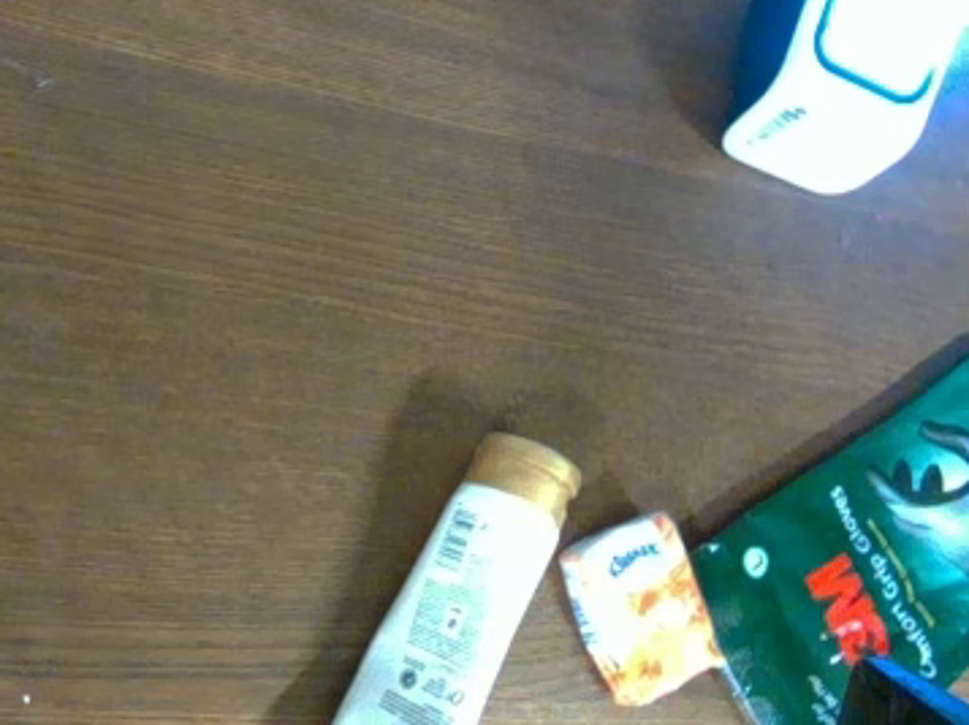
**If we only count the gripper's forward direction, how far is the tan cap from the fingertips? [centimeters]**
Approximately 25.1 cm.

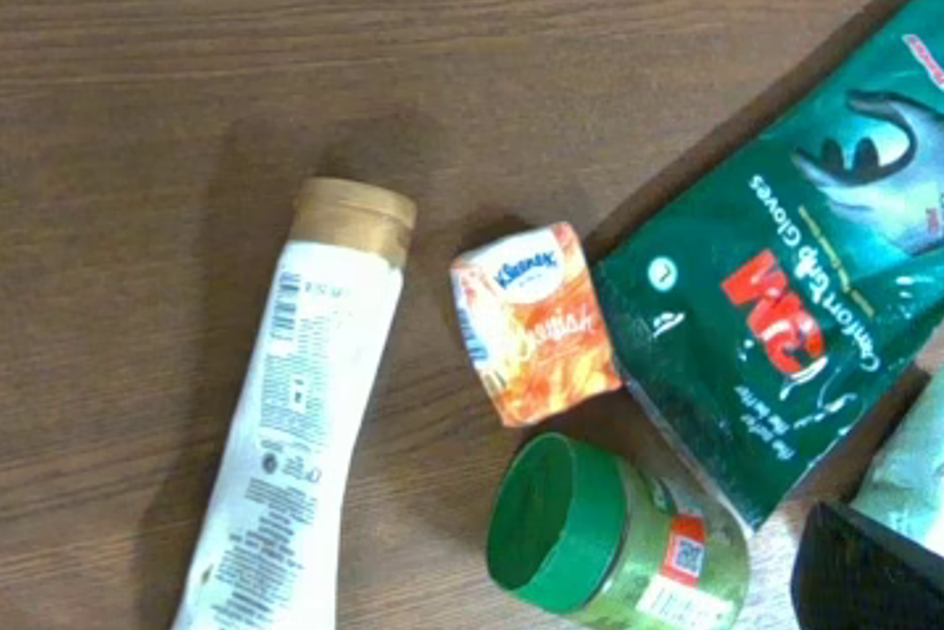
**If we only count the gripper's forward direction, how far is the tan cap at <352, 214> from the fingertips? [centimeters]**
Approximately 22.6 cm.

